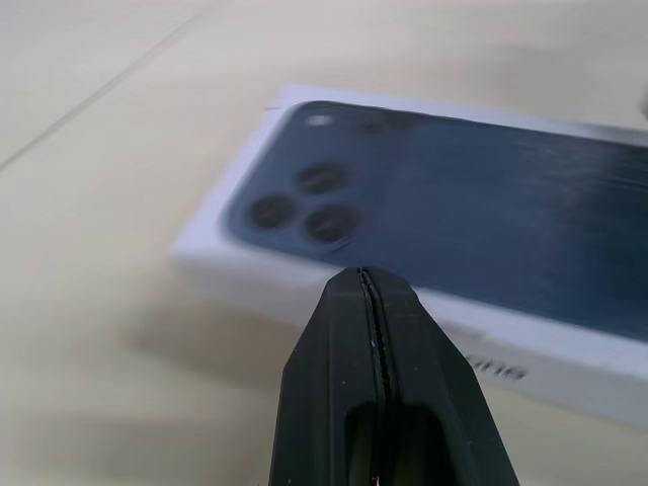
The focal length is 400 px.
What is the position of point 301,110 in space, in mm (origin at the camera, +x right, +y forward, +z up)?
(-8, 148, 50)

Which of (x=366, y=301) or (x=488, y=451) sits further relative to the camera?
(x=366, y=301)

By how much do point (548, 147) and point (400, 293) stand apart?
0.09m

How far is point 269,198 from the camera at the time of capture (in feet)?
0.41

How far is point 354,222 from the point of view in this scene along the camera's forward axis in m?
0.11

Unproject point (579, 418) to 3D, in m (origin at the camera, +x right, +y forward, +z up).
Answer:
(0.063, 0.097, -0.043)

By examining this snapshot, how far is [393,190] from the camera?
4.71 inches

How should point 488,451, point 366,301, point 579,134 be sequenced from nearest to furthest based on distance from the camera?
point 488,451
point 366,301
point 579,134

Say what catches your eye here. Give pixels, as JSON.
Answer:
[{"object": "box wall", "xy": [303, 295]}]

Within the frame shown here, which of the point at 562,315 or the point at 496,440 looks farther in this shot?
the point at 562,315

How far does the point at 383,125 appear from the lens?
140 mm

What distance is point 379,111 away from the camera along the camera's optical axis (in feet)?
0.48

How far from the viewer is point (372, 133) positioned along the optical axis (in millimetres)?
137

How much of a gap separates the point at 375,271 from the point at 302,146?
65 millimetres

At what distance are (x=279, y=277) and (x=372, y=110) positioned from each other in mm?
76

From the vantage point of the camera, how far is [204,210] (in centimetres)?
12.8

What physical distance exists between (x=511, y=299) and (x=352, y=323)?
48 millimetres

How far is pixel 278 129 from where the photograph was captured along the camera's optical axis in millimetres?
144
